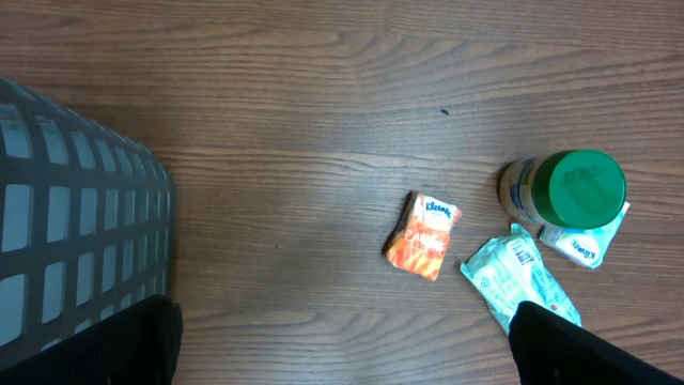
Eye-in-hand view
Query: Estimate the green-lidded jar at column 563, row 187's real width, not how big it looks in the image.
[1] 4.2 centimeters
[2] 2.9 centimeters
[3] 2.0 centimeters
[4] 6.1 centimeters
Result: [4] 6.1 centimeters
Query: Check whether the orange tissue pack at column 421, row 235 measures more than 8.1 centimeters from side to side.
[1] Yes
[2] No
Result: [2] No
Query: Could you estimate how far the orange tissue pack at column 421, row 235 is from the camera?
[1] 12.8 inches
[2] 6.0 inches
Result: [1] 12.8 inches
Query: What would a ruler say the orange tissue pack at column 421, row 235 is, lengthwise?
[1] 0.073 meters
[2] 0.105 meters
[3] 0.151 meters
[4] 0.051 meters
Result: [1] 0.073 meters
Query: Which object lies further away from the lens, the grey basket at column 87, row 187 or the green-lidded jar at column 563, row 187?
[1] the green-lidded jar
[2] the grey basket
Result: [1] the green-lidded jar
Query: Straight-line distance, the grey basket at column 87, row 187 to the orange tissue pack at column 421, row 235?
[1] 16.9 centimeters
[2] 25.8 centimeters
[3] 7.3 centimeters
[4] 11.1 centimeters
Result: [2] 25.8 centimeters
